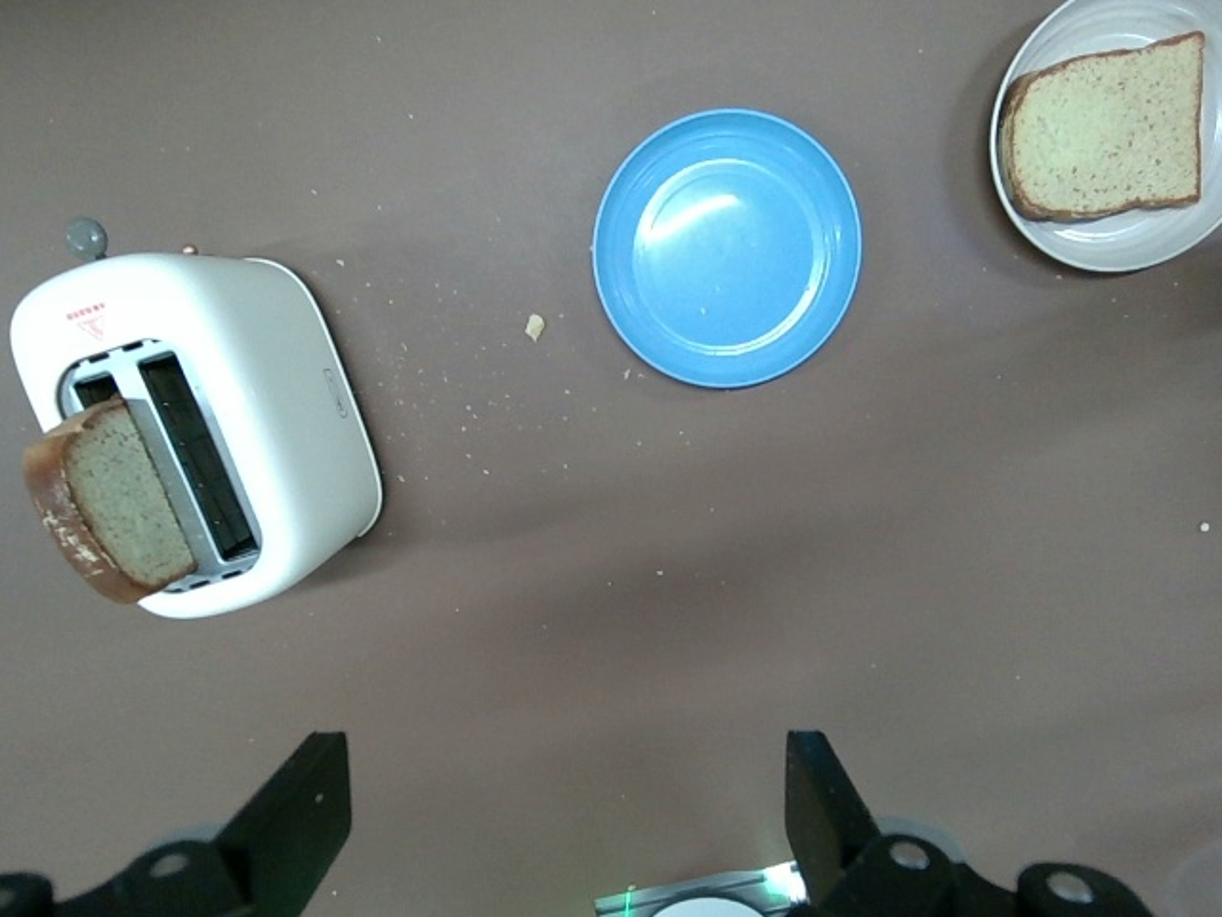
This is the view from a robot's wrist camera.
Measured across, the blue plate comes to 7.8 in.
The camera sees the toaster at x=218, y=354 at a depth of 17.0 in.
